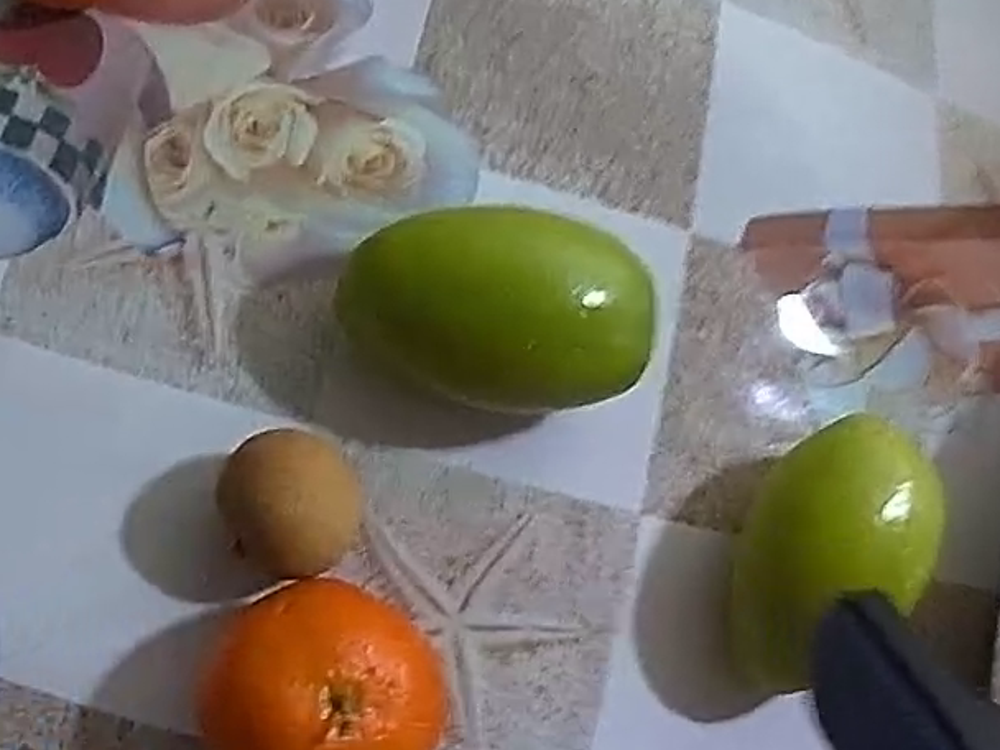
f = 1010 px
Q: What's the grasp width for the small tan round fruit at <285, 492>?
A: about 0.023 m
Q: What's the length of the vector from the small tan round fruit at <285, 492> to the small orange at <321, 701>?
A: about 0.036 m
